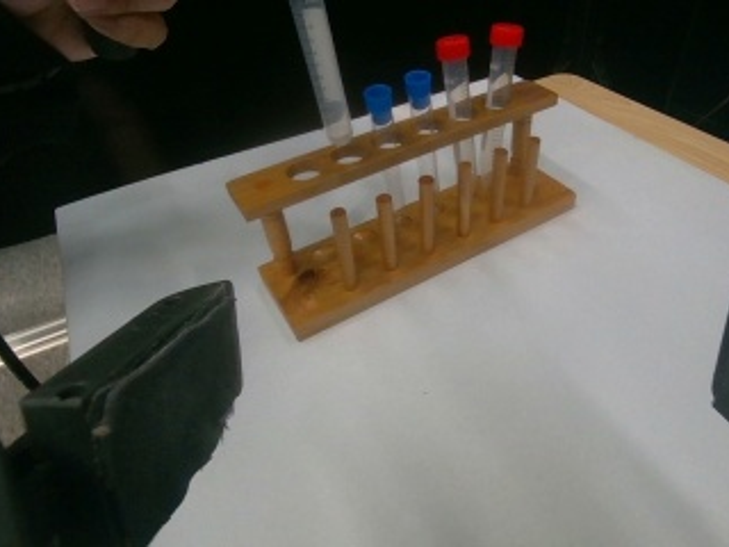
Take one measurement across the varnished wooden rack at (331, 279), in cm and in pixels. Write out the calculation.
Real size ≈ 19.6 cm
Opposite edges: (273, 257), (537, 157)
Apparent size = √((537 − 273)² + (257 − 157)²) = 282 px
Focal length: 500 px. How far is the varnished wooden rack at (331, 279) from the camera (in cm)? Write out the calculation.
Distance = focal length × real size / apparent size = 500 × 19.6 / 282 = 34.8 cm
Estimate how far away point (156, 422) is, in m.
0.07
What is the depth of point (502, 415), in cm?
26.8
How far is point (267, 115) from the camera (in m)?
1.19
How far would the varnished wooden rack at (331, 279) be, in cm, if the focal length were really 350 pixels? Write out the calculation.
Distance = focal length × real size / apparent size = 350 × 19.6 / 282 = 24.3 cm
